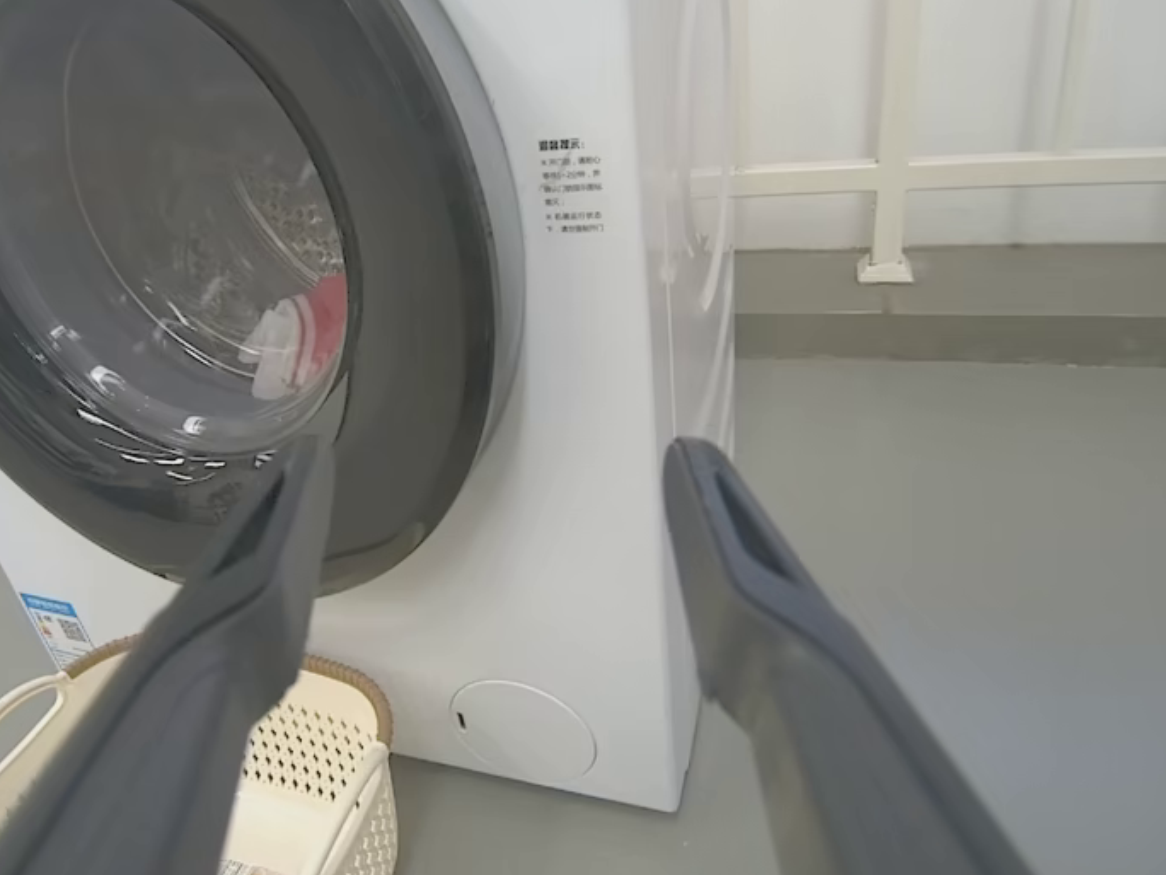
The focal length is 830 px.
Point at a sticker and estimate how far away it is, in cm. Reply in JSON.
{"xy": [575, 185], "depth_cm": 37.8}
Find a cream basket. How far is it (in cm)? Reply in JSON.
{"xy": [340, 717], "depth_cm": 57.4}
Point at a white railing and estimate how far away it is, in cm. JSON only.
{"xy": [945, 176], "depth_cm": 101.2}
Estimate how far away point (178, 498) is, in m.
0.52
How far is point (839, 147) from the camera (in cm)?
105.6
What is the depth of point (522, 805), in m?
0.59
